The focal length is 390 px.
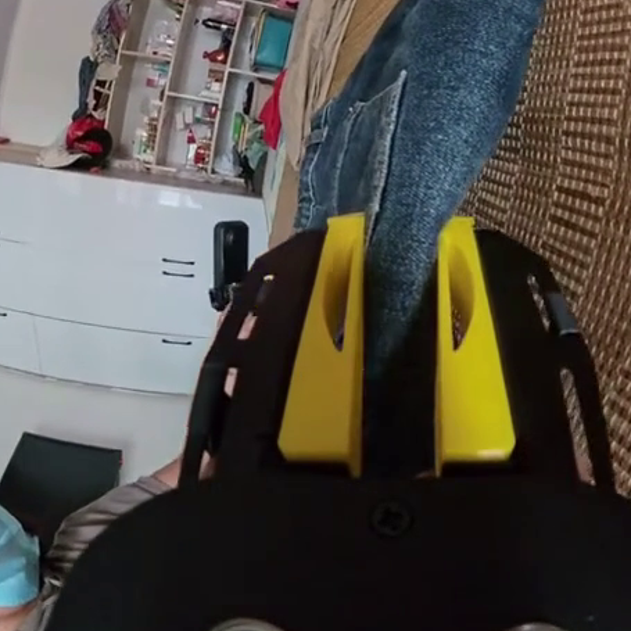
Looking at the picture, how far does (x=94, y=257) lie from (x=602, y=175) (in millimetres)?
3300

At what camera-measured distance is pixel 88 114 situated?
9.321ft

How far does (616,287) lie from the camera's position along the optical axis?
169mm

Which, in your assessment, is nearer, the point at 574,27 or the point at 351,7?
the point at 574,27

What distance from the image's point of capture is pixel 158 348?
10.841 ft

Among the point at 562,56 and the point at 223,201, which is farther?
the point at 223,201

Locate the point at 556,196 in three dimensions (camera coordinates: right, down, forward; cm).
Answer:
(15.2, -7.1, 20.7)

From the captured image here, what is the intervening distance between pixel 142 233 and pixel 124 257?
247 millimetres

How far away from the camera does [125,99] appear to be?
113.47 inches

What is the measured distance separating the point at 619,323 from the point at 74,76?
160.06 inches

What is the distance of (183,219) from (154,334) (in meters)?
1.016

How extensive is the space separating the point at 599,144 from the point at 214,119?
3.354m

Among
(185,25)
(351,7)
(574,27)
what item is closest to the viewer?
(574,27)

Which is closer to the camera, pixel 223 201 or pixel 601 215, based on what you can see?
pixel 601 215

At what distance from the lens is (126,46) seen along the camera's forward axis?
2.562 metres

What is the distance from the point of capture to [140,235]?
2.837 metres

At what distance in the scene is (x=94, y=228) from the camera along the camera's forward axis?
2.758m

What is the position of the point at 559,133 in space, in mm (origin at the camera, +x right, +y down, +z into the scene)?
(153, -111, 196)

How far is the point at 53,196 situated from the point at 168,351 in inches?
59.94

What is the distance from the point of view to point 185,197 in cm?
274.2

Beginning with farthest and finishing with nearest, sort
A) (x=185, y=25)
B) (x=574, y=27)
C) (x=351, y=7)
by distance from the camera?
(x=185, y=25)
(x=351, y=7)
(x=574, y=27)

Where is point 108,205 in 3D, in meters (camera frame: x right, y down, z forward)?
(-1.567, -0.716, 2.698)

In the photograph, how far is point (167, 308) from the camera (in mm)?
3140
